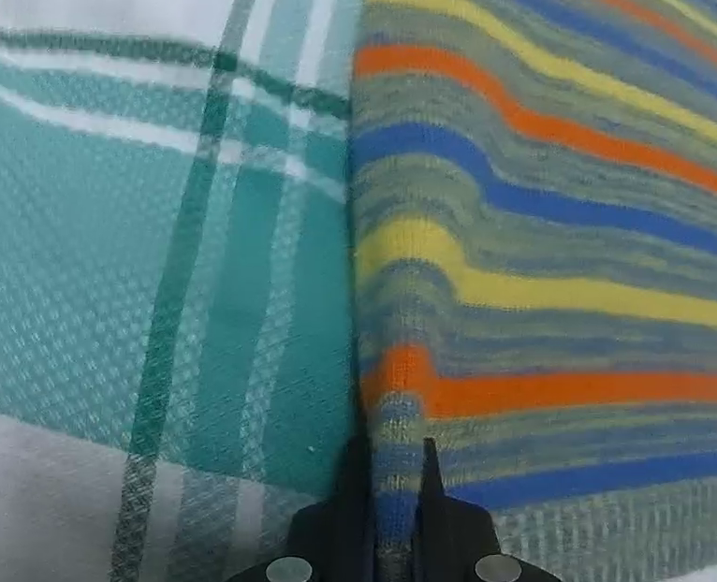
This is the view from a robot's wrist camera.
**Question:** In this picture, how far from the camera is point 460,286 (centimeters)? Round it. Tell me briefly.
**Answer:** Close to 13 cm.

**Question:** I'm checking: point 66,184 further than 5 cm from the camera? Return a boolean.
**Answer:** True

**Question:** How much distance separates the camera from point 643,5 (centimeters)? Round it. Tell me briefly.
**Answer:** Roughly 21 cm from the viewpoint.

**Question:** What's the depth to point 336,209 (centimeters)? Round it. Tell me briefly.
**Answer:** Point 336,209 sits about 13 cm away.

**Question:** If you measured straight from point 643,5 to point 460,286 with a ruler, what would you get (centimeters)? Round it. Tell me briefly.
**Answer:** About 18 cm apart.

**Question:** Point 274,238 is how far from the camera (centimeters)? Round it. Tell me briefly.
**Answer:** Point 274,238 sits about 12 cm away.

